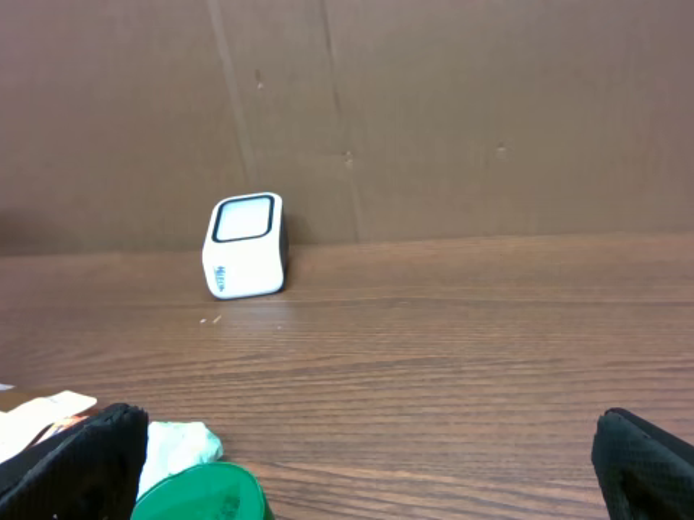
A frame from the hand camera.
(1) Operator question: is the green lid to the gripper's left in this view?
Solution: yep
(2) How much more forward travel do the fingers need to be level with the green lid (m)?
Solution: About 0.074m.
